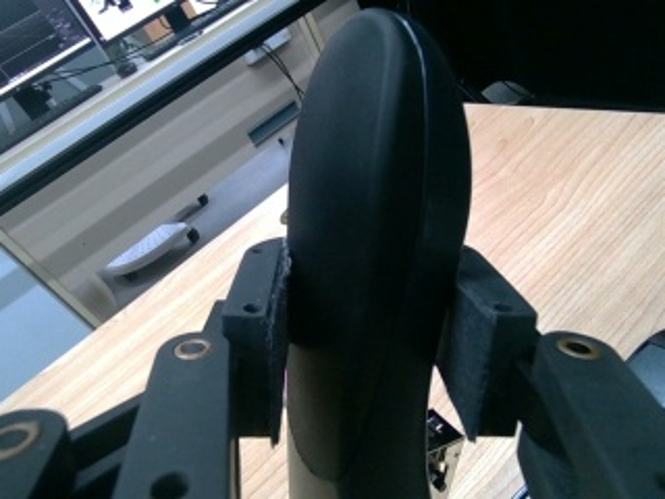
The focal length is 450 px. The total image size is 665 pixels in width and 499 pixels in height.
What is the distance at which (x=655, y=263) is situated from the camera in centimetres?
29.7

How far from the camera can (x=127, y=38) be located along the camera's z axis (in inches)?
65.54

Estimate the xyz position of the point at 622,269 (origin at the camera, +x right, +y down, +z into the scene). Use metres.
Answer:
(0.190, 0.013, 0.305)

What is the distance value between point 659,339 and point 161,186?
4.851 feet

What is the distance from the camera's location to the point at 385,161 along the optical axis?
0.245ft

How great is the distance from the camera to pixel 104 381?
45.6 cm

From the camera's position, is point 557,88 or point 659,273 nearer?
point 659,273

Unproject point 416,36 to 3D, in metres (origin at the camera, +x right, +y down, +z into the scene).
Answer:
(0.014, -0.035, 0.075)

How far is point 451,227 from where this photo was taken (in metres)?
0.081

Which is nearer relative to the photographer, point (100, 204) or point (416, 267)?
point (416, 267)

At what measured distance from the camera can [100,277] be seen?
6.425ft

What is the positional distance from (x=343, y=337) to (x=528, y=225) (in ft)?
1.070

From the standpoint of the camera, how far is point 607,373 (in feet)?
0.213

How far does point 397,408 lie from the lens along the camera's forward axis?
0.285 feet

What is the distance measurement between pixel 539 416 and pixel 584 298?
10.50 inches

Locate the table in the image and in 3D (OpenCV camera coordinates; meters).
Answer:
[595, 208], at (0.200, -0.031, 0.353)

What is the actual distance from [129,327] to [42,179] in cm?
68.3

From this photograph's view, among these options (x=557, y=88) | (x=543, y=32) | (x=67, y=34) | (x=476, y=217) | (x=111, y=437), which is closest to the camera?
(x=111, y=437)
